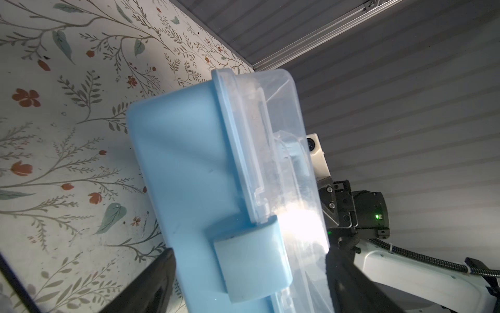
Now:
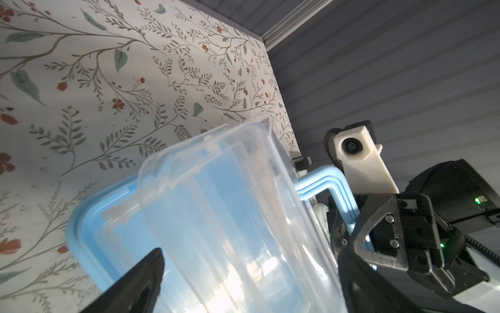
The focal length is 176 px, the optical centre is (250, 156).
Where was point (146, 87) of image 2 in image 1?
[156, 75]
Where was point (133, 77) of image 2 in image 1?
[147, 64]
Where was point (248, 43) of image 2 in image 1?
[241, 67]
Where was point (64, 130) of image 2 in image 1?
[85, 88]
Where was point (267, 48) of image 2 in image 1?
hidden
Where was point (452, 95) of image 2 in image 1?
[396, 133]
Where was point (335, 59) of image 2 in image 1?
[311, 94]
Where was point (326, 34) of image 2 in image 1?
[305, 72]
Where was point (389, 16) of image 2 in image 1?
[352, 67]
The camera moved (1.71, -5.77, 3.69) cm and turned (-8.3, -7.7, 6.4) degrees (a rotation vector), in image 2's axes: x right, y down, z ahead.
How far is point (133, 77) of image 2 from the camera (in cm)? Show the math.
Same point in image 1: (147, 64)
Lens distortion: small, but non-square pixels can throw off triangulation
Depth ≈ 23.7 cm
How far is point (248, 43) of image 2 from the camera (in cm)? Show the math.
Same point in image 1: (241, 67)
Lens distortion: small, but non-square pixels can throw off triangulation
Depth ≈ 51.6 cm
